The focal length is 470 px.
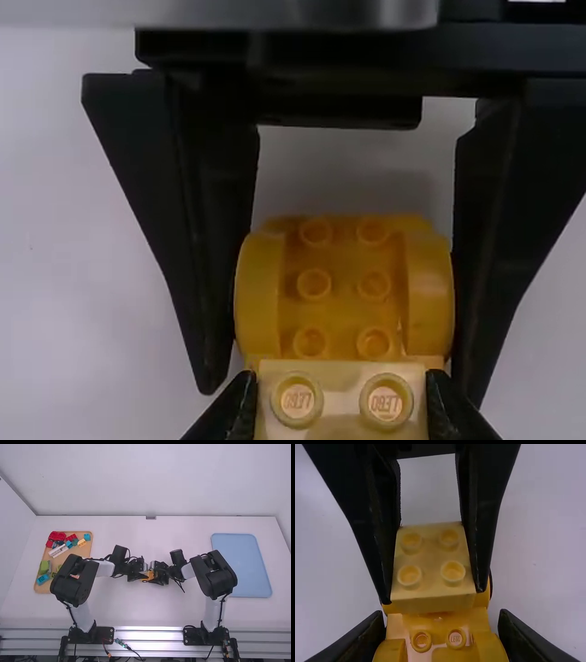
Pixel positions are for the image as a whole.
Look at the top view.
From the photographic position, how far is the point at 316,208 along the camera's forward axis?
165 mm

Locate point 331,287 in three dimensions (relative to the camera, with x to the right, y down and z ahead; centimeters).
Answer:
(0.9, 1.5, 10.5)

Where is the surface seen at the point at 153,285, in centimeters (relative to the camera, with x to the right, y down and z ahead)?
(-4.5, 2.1, 15.6)

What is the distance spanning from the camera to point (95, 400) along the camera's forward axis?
13.9cm

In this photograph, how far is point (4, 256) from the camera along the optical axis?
16.7cm

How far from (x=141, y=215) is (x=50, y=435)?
0.079 meters

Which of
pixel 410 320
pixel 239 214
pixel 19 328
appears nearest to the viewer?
pixel 410 320

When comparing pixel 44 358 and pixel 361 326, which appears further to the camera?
pixel 44 358

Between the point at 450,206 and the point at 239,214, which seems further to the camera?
the point at 450,206

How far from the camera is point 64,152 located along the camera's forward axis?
0.618ft

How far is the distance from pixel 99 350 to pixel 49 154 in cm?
8.4

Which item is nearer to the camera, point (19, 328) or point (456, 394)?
point (456, 394)

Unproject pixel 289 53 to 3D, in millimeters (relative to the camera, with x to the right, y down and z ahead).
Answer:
(-1, -29, 84)

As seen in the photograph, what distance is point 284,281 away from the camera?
4.30 inches

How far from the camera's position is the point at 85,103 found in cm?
9.4

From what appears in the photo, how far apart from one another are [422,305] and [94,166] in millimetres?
138

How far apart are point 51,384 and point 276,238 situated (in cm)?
8.6

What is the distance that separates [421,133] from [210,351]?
0.114m

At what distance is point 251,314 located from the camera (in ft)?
0.343

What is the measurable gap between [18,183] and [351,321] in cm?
14.4

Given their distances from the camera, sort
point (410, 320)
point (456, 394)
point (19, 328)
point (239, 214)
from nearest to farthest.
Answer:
point (456, 394) → point (410, 320) → point (239, 214) → point (19, 328)

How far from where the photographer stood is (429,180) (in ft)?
0.546

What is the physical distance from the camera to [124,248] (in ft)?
0.539
